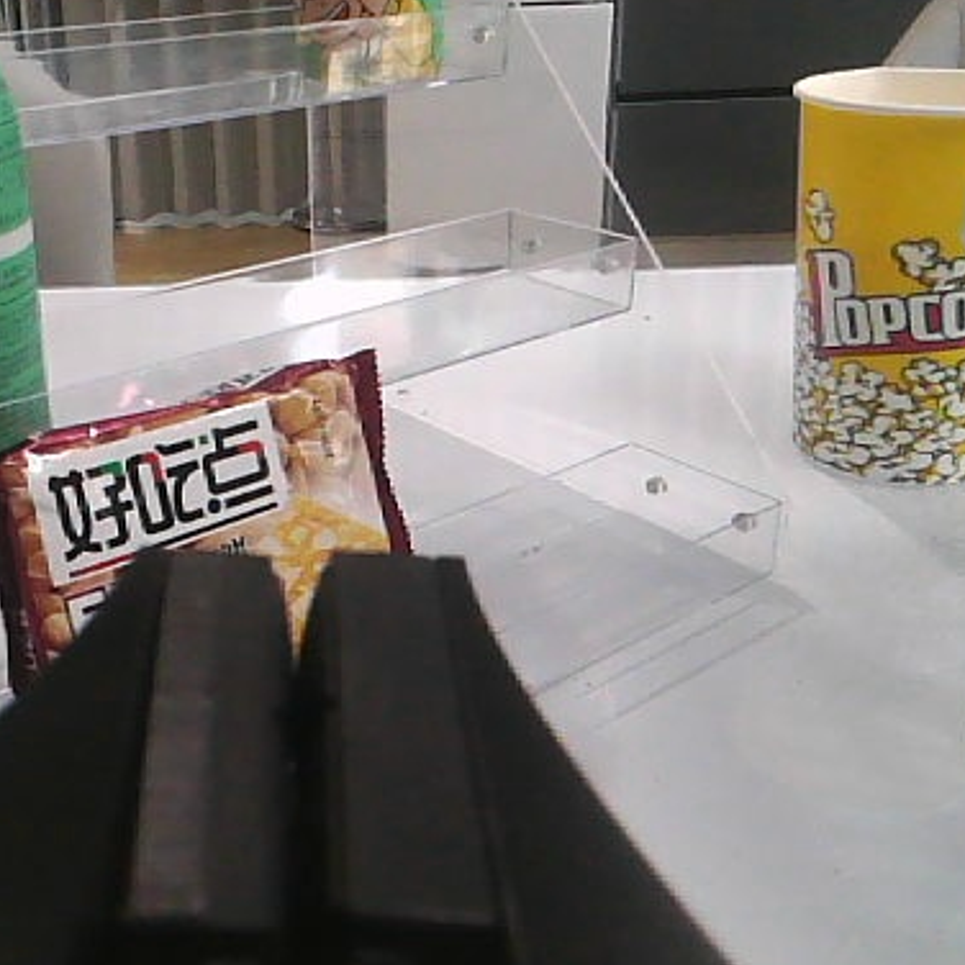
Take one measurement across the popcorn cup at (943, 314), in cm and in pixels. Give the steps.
Actual size ~ 19.4 cm
Edge pixels: (942, 481), (945, 70)
Size in pixels = sqrt((945 - 942)**2 + (481 - 70)**2) = 411 px
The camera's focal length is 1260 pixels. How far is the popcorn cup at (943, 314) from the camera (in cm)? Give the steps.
Distance = focal length * actual size / size in pixels = 1260 * 19.4 / 411 = 59.5 cm
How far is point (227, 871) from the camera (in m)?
0.074
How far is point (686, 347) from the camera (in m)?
0.774
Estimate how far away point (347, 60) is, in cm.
51.7
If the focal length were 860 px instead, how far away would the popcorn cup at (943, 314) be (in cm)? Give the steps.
Distance = focal length * actual size / size in pixels = 860 * 19.4 / 411 = 40.6 cm
